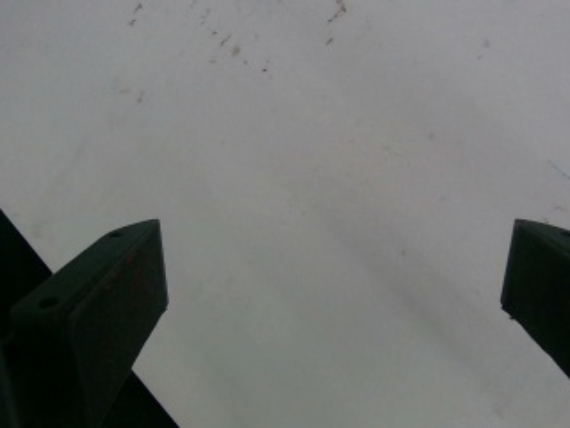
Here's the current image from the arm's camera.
1. Can you tell how far the spot at 150,168 is from the camera?
24.4cm
2. Quick one: depth of the white sheet at pixel 350,179?
21.5cm
3. distance camera the spot at 369,106
21.5cm
4. Determine the distance from the white sheet at pixel 350,179 to the spot at 328,357.
9.8cm
5. whether the spot at 366,161 is farther from the viewer than the spot at 88,145
Reply YES or NO.
NO
